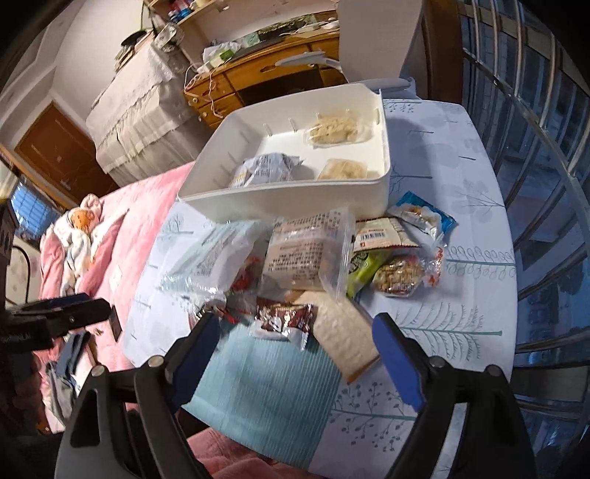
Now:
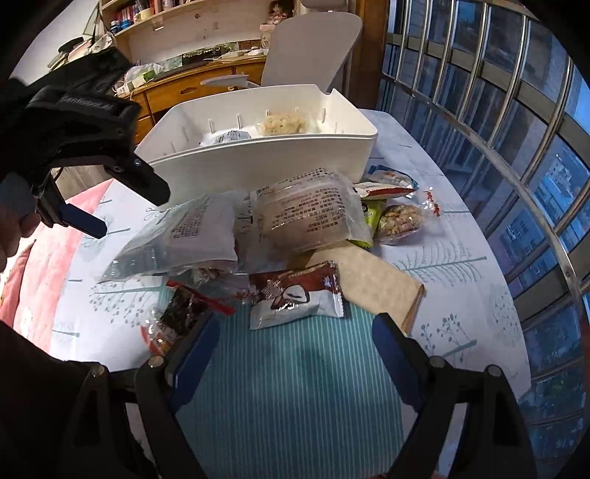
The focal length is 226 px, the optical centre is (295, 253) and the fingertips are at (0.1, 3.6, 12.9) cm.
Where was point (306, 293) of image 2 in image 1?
[282, 325]
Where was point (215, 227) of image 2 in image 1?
[222, 270]
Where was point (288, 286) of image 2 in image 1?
[273, 316]
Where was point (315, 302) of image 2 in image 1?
[285, 334]
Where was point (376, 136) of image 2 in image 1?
[385, 176]
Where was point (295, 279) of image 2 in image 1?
[279, 312]
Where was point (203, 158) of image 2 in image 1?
[231, 197]
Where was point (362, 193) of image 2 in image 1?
[356, 245]
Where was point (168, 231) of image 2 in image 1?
[196, 264]
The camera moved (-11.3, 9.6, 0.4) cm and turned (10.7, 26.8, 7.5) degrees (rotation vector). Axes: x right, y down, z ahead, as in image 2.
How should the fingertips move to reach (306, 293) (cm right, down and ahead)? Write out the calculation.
In image 1: (282, 325)
Lens distortion: small
With the camera's turn undone = (282, 325) rotated by (-10.7, -26.8, -7.5) degrees = (173, 400)
Parallax in x = 173 - 306 = -133 px
Pixels from centre = 173 - 295 = -122 px
Depth = (focal length · move right - pixels from centre · move ahead) / parallax = (226 · (-11.3) - (-122) · 0.4) / (-133) = (-2553.8 - (-48.8)) / (-133) = -2505 / (-133) = 18.8 cm
Right of the camera = (x - centre x) · depth / focal length = (306 - 295) · 18.8 / 226 = 0.9 cm
Down from the camera = (y - centre y) · depth / focal length = (293 - 253) · 18.8 / 226 = 3.3 cm
Offset = (right, down, depth) - fingertips = (0.9, 3.3, 18.8) - (0.1, 3.6, 12.9) = (0.8, -0.3, 5.9) cm
Between the fingers? no
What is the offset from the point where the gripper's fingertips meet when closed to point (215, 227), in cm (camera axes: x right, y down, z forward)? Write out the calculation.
In image 1: (222, 270)
Lens distortion: small
With the camera's turn undone = (222, 270) rotated by (-10.7, -26.8, -7.5) degrees = (72, 350)
Parallax in x = 72 - 215 = -143 px
Pixels from centre = 72 - 295 = -223 px
Depth = (focal length · move right - pixels from centre · move ahead) / parallax = (226 · (-11.3) - (-223) · 0.4) / (-143) = (-2553.8 - (-89.2)) / (-143) = -2464.6 / (-143) = 17.2 cm
Right of the camera ≈ -6.4 cm
Down from the camera ≈ -2.1 cm
Offset = (right, down, depth) - fingertips = (-6.4, -2.1, 17.2) - (0.1, 3.6, 12.9) = (-6.5, -5.7, 4.3) cm
Between the fingers? no
